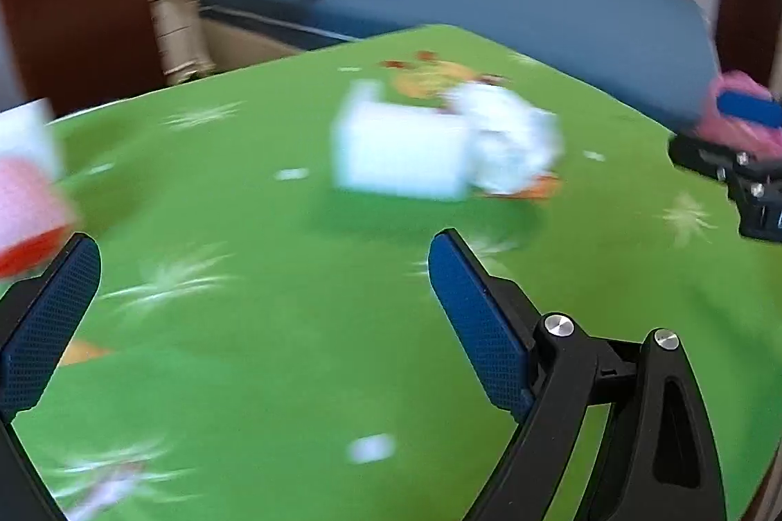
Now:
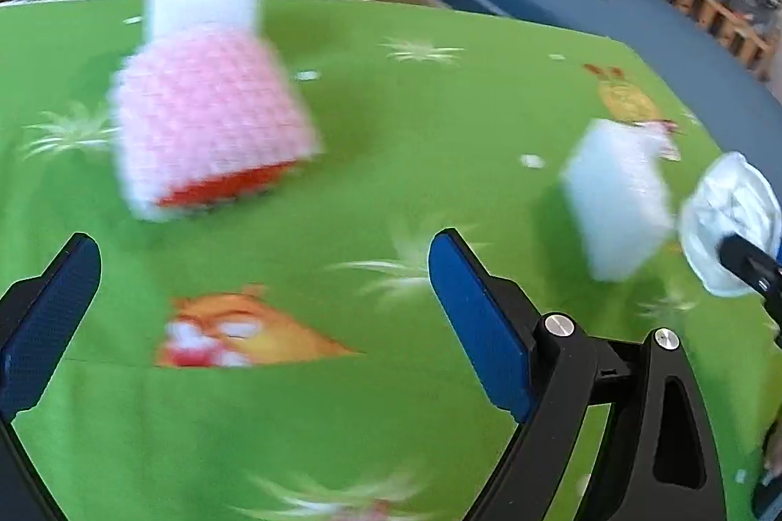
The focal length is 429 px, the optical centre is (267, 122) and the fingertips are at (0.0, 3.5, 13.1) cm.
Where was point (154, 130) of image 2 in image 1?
out of view
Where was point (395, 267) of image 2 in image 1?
[144, 289]
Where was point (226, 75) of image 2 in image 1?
[0, 186]
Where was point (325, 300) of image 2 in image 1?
[93, 319]
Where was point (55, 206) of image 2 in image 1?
out of view
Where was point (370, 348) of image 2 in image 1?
[123, 347]
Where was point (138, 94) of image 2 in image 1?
out of view
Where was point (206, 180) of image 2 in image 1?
[2, 257]
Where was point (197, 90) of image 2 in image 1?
out of view
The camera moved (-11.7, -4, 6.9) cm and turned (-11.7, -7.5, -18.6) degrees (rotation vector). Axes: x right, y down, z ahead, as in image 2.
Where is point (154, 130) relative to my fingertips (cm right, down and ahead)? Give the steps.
Same point in image 1: out of view, so can't triangulate
Depth by eye ≈ 17.2 cm
Right of the camera = (x - centre x) * depth / focal length = (154 - 267) * 17.2 / 429 = -4.5 cm
Down from the camera = (y - centre y) * depth / focal length = (130 - 122) * 17.2 / 429 = 0.3 cm
Offset = (right, down, depth) - fingertips = (-4.5, 0.3, 17.2) - (0.0, 3.5, 13.1) = (-4.5, -3.2, 4.1) cm
If I closed now, would that point be between the fingertips? no
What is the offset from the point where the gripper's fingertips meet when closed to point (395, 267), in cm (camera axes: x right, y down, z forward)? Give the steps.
Same point in image 1: (144, 289)
Lens distortion: too large to triangulate
Depth by eye ≈ 18.0 cm
Right of the camera ≈ 5.8 cm
Down from the camera ≈ 6.6 cm
Offset = (right, down, depth) - fingertips = (5.8, 6.6, 18.0) - (0.0, 3.5, 13.1) = (5.8, 3.1, 4.9) cm
If I closed now, would that point be between the fingertips? no
